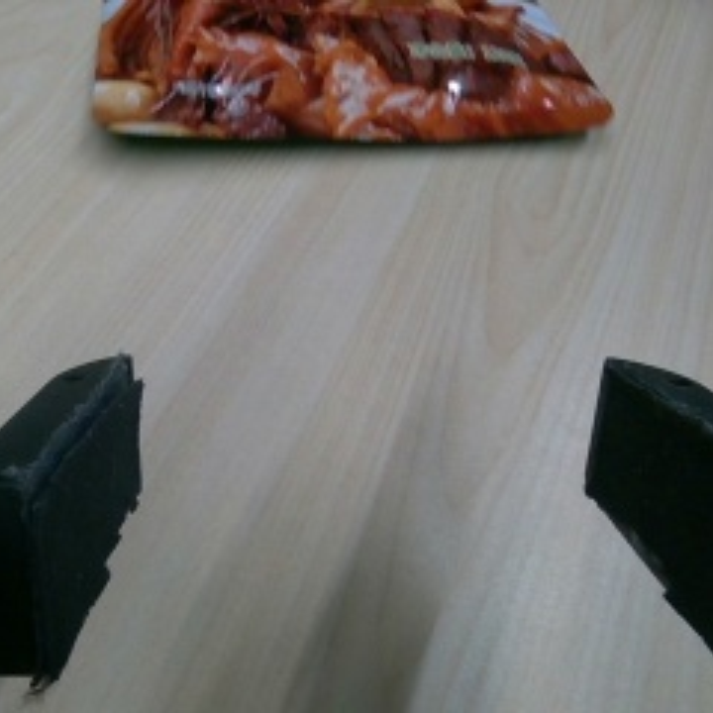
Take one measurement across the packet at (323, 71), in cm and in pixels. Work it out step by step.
Actual size ≈ 15.4 cm
Opposite edges: (96, 71), (586, 71)
Apparent size = 586 - 96 = 490 px
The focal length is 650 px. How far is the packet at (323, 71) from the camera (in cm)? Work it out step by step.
Depth = focal length * actual size / apparent size = 650 * 15.4 / 490 = 20.4 cm
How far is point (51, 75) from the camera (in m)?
0.202
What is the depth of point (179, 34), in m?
0.192
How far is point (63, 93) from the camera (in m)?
0.199
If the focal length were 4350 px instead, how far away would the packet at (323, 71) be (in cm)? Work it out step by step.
Depth = focal length * actual size / apparent size = 4350 * 15.4 / 490 = 136.7 cm
